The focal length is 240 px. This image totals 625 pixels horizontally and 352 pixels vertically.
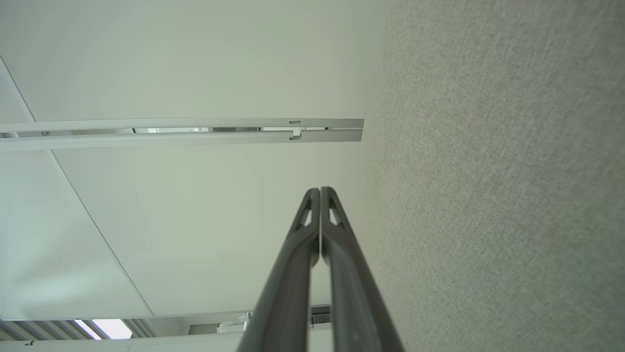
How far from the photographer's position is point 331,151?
0.801 meters

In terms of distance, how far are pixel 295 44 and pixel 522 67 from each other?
596mm

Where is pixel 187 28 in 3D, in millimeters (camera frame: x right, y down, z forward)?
(-316, -372, 605)

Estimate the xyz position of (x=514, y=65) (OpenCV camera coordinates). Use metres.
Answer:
(0.124, -0.066, 0.141)

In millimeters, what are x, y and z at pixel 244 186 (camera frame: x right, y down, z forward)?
(-237, 44, 859)

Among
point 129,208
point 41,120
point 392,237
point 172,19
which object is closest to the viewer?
point 392,237

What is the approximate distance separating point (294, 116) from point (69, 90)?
0.650 meters

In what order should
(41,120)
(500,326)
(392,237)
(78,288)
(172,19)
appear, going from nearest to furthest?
1. (500,326)
2. (392,237)
3. (172,19)
4. (41,120)
5. (78,288)

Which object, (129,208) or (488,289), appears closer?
(488,289)

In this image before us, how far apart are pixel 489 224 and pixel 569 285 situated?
0.175ft

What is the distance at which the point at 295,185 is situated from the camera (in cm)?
86.6

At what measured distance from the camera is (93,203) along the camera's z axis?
85.5 centimetres

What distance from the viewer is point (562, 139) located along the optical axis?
11.6 centimetres

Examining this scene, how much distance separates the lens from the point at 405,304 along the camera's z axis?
277 millimetres

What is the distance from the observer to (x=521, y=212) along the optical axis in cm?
13.9

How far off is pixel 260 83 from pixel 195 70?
17.9cm

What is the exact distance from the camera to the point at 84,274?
3.275 ft

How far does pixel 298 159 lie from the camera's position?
2.664ft

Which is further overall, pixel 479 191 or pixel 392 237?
pixel 392 237

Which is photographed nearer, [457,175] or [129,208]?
[457,175]

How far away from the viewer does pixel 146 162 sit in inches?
30.77

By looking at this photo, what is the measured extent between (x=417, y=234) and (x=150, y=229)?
1.009 meters

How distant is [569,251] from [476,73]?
0.126 metres
